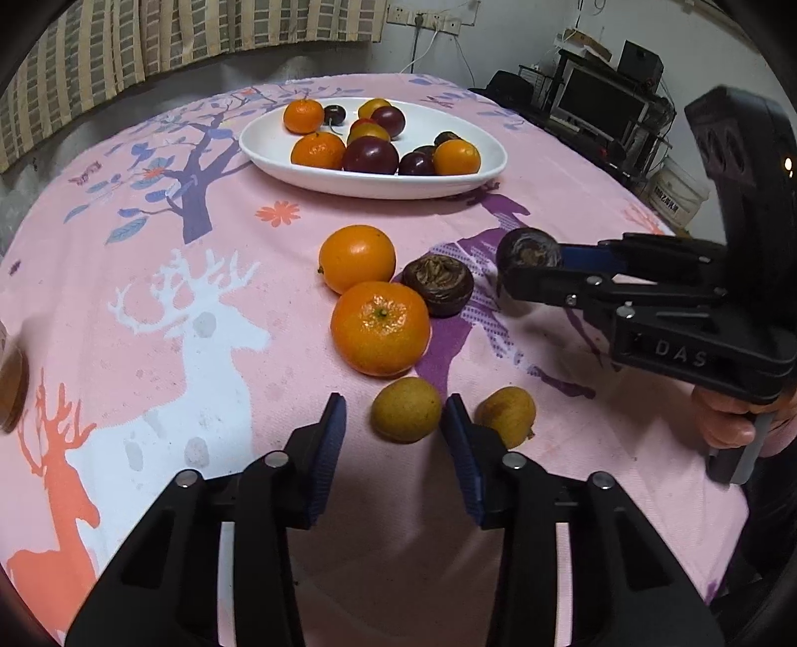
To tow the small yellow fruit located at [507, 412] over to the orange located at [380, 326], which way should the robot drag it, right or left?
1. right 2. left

2.

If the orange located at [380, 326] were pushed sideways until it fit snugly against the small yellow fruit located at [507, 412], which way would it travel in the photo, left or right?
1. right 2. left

1.

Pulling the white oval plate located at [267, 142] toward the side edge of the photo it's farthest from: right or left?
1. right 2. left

1.

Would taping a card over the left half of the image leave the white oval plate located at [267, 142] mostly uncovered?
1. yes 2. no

2.

